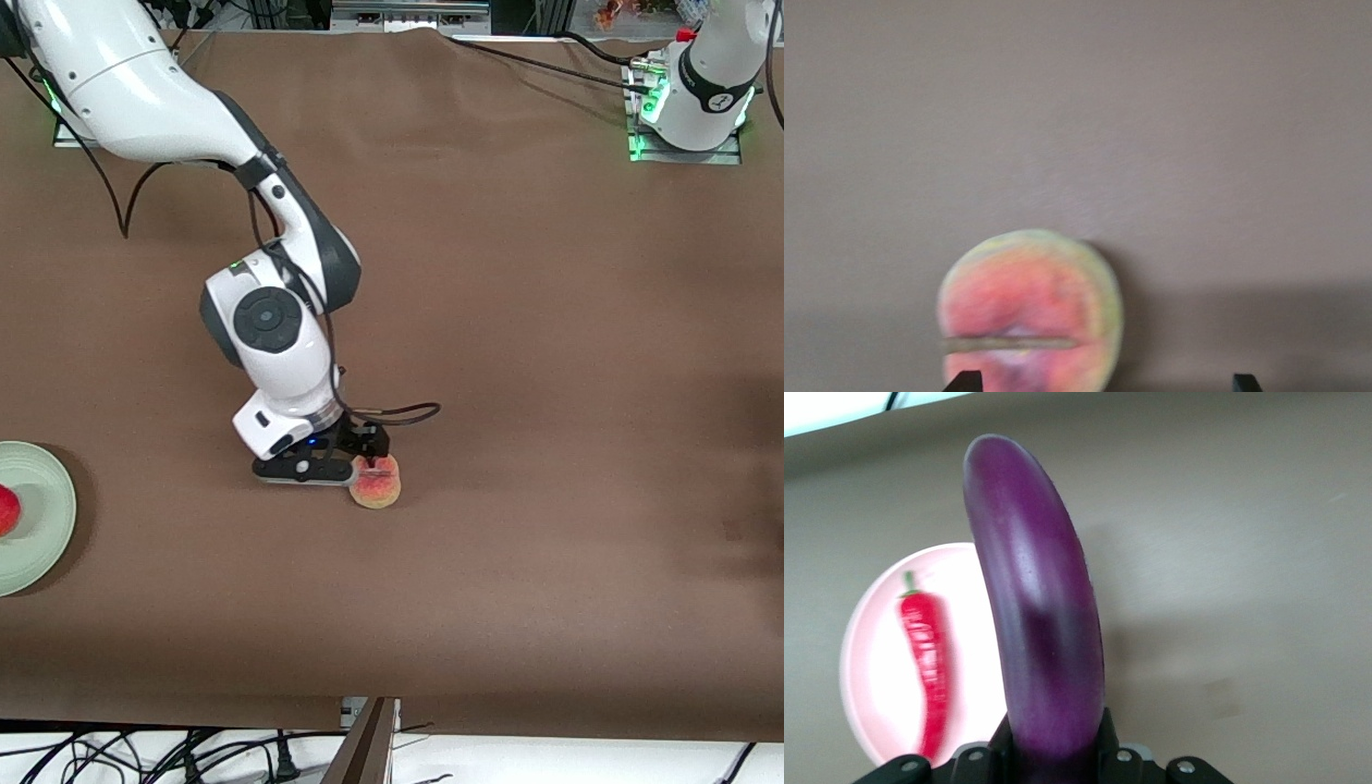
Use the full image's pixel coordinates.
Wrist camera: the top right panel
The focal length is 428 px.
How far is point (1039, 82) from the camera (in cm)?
23.8
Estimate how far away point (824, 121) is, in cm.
25.6
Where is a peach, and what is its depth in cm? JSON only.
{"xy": [1029, 322], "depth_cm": 16.1}
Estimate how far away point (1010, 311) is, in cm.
16.1
